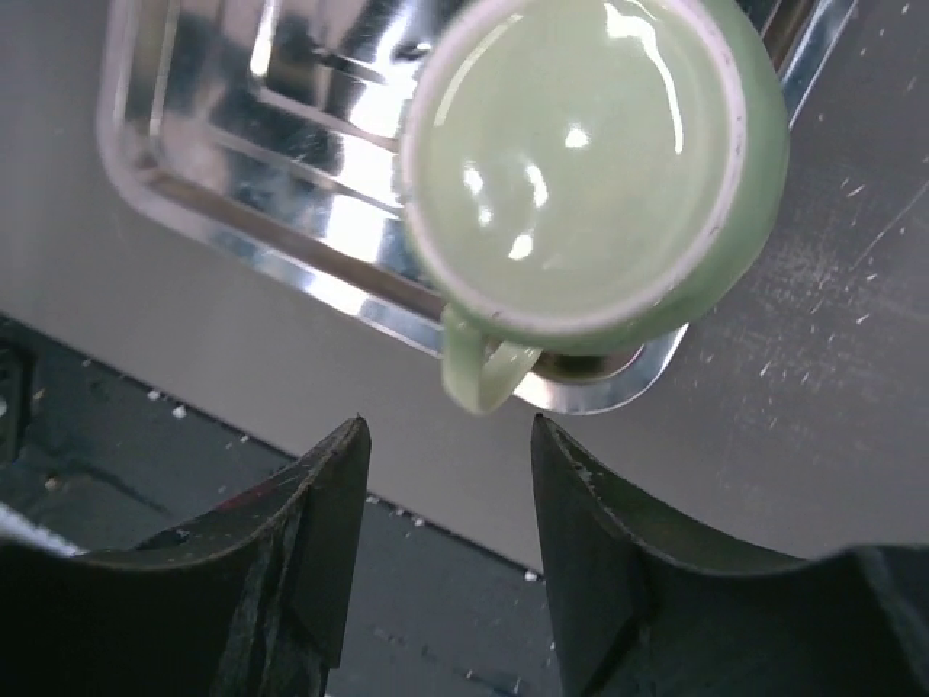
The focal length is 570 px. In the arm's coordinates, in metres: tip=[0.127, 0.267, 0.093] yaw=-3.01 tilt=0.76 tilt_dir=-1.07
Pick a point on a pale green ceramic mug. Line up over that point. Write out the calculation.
Pale green ceramic mug: pixel (591, 159)
Spot straight below the gripper: (475, 409)
Error right in the image ~ 0.035 m
Error up in the image ~ 0.064 m
Image right, in the arm's axes = (cos(yaw), sin(yaw)) = (cos(-3.01), sin(-3.01)) = (-0.991, -0.131)
Image up, in the arm's axes = (-sin(yaw), cos(yaw)) = (0.131, -0.991)
Move = error right * image right + error up * image up = 0.035 * (-0.991, -0.131) + 0.064 * (0.131, -0.991) = (-0.026, -0.068) m
New position = tip + move = (0.127, 0.267) + (-0.026, -0.068) = (0.101, 0.199) m
Distance to move = sqrt((-0.026)**2 + (-0.068)**2) = 0.073 m
Already lined up (within 0.02 m)? 0.073 >= 0.02, so no
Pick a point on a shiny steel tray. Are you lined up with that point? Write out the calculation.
Shiny steel tray: pixel (250, 112)
Spot straight below the gripper: (475, 409)
Error right in the image ~ -0.114 m
Error up in the image ~ 0.103 m
Image right, in the arm's axes = (cos(yaw), sin(yaw)) = (cos(-3.01), sin(-3.01)) = (-0.991, -0.131)
Image up, in the arm's axes = (-sin(yaw), cos(yaw)) = (0.131, -0.991)
Move = error right * image right + error up * image up = -0.114 * (-0.991, -0.131) + 0.103 * (0.131, -0.991) = (0.126, -0.087) m
New position = tip + move = (0.127, 0.267) + (0.126, -0.087) = (0.253, 0.180) m
Distance to move = sqrt(0.126**2 + (-0.087)**2) = 0.153 m
Lined up (within 0.02 m)? 0.153 >= 0.02, so no
